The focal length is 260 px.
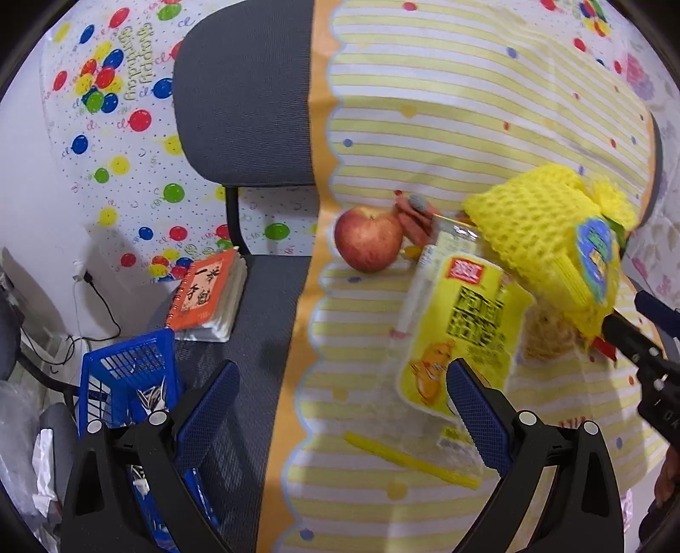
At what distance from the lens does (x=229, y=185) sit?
0.986 feet

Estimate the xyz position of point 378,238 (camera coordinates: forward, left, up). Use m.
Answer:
(0.262, -0.037, 0.052)

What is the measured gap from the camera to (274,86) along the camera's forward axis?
0.21 meters

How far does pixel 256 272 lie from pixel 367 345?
0.545 feet

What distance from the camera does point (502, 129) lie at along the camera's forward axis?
0.667ft

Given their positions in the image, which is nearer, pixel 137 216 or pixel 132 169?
pixel 132 169

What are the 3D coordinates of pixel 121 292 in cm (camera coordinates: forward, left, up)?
(53.7, 61.1, -0.8)

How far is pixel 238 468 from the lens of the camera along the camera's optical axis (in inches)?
6.22

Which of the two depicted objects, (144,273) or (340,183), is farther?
(144,273)

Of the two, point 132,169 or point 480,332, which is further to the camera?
point 132,169

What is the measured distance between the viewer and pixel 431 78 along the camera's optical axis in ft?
0.61

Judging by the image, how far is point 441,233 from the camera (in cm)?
22.4

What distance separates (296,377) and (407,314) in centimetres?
10.7

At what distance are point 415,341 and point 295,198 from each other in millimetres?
377

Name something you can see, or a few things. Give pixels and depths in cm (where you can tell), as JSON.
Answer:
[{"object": "striped yellow cloth", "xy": [468, 106], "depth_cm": 19.5}, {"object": "notebook", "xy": [208, 294], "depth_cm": 24.2}, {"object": "cable", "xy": [112, 311]}, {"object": "grey office chair", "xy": [247, 106], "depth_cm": 22.6}]

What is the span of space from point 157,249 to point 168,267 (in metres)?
0.06

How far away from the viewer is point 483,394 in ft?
0.26

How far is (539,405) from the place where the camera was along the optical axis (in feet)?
0.54
